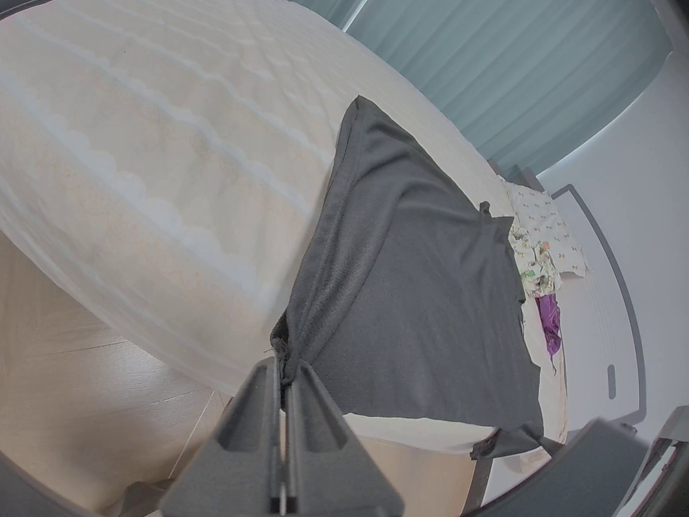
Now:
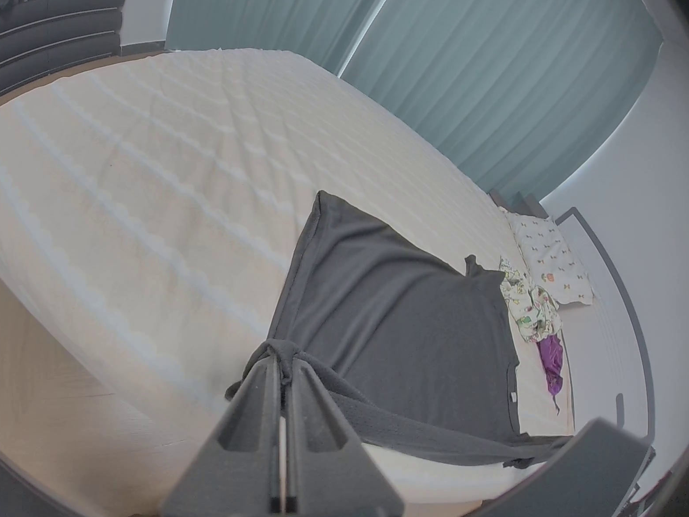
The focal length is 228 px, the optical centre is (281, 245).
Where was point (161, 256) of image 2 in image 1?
[188, 125]
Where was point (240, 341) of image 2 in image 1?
[288, 221]
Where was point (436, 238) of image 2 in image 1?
[451, 178]
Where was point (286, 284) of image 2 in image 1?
[330, 173]
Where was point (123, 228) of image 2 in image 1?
[140, 97]
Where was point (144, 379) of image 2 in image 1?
[161, 261]
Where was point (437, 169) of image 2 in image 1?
[443, 127]
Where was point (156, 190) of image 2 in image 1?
[178, 72]
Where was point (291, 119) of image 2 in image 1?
[307, 49]
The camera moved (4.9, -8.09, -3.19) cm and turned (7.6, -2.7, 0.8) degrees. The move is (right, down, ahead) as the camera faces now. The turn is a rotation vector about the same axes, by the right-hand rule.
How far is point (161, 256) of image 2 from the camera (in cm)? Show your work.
Match in image 1: (188, 125)
Lens distortion: too large to triangulate
Depth by eye ~ 20.3 cm
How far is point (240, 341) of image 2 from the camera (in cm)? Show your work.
Match in image 1: (288, 221)
Lens distortion: small
With the camera's turn undone = (288, 221) rotated by (-7.6, 2.7, -0.8) degrees = (299, 251)
Disparity in y = 251 - 341 = -90 px
Pixels from centre = 251 - 245 = 6 px
Depth = (focal length * move down - pixels from centre * move ahead) / disparity = (228 * (-8.09) - 6 * (-3.19)) / (-90) = (-1844.52 - (-19.14)) / (-90) = -1825.38 / (-90) = 20.3 cm
